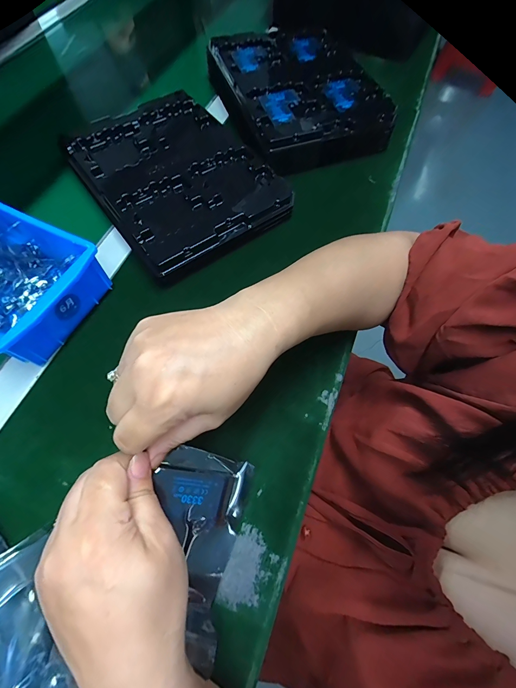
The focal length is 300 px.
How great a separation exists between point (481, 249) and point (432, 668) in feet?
0.936

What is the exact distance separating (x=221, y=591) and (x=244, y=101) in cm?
59.3

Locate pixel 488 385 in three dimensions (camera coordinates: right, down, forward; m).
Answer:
(0.166, 0.030, 0.217)

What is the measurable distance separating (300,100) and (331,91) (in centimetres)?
5.6

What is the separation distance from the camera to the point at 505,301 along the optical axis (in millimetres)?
206

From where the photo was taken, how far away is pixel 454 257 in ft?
0.823

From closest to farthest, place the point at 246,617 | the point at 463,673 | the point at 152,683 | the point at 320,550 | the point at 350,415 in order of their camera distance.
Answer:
the point at 152,683
the point at 463,673
the point at 246,617
the point at 320,550
the point at 350,415

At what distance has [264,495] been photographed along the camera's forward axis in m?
0.274

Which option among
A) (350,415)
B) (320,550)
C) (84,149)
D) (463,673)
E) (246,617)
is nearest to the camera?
(463,673)

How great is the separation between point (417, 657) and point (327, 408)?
7.00 inches

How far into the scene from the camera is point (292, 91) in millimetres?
457

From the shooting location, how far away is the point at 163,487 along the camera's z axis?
20.2 cm

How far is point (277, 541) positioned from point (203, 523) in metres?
0.086

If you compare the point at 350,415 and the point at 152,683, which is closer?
the point at 152,683

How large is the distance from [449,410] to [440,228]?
163mm

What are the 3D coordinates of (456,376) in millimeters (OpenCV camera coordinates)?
(164, 27, 250)

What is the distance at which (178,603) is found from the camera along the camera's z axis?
0.153 m

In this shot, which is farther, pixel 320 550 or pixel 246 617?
pixel 320 550

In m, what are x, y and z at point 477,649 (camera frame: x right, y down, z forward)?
(0.120, 0.168, 0.166)

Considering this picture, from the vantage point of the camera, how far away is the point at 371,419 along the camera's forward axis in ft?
0.991

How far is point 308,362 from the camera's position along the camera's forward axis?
1.109 feet

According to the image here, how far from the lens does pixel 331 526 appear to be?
28.4 centimetres

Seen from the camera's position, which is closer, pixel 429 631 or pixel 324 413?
pixel 429 631
